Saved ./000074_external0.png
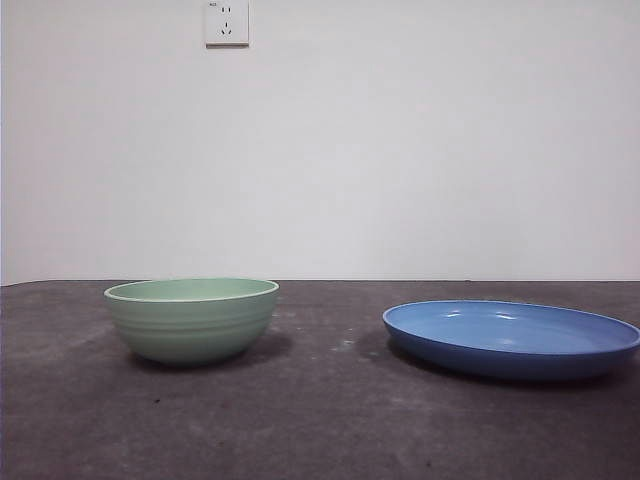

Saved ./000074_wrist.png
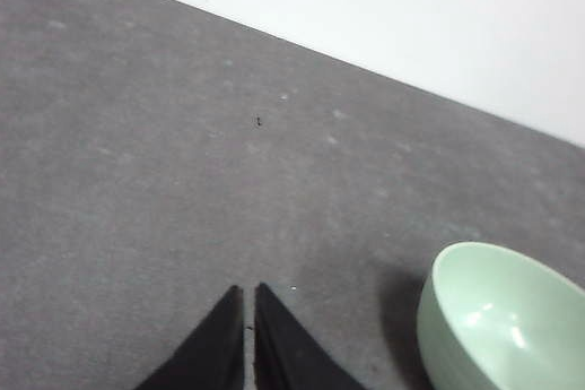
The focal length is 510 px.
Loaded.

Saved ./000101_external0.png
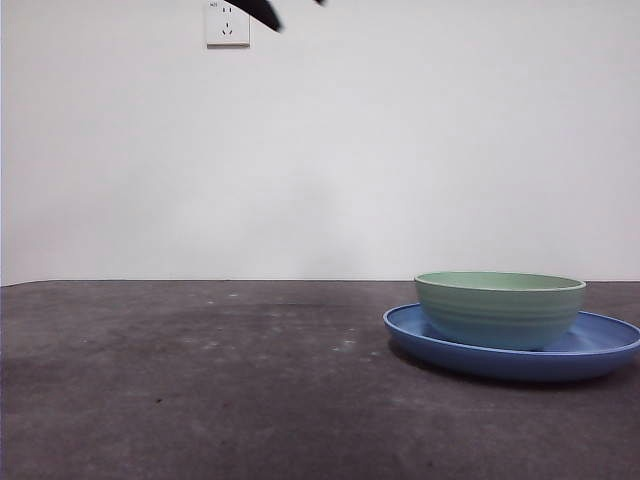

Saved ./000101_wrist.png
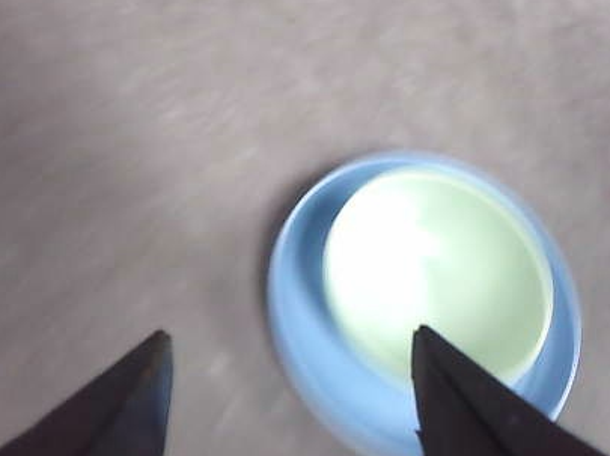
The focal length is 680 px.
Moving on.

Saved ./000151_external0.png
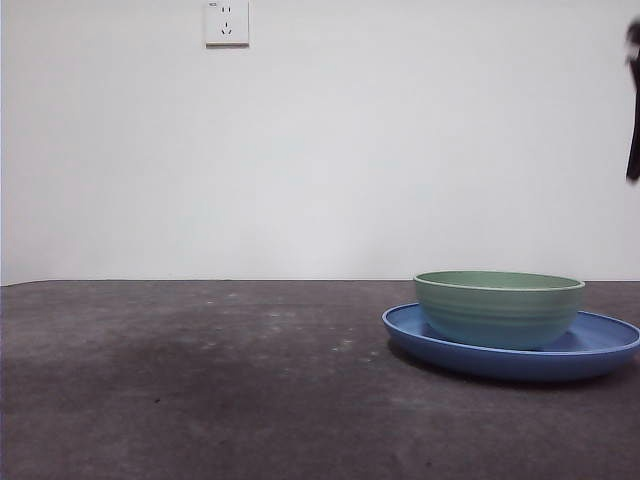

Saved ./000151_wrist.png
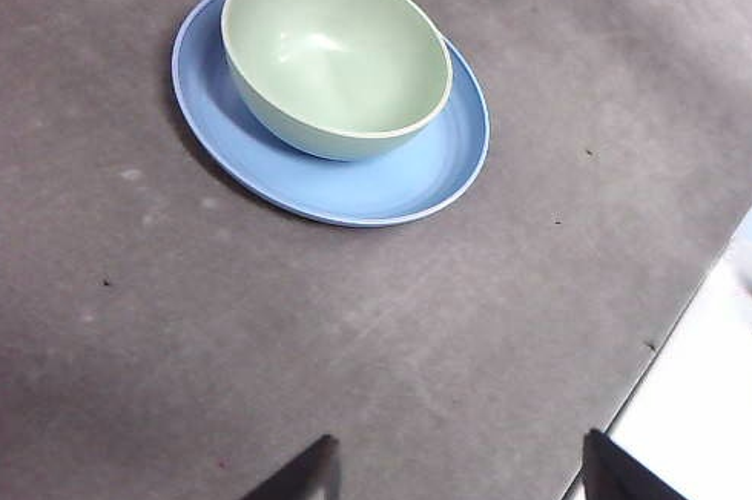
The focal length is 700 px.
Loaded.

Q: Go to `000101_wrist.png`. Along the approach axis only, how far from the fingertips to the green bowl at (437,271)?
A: 30.1 cm.
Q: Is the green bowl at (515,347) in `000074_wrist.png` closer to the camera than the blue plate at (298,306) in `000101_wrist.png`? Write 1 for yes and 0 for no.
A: 1
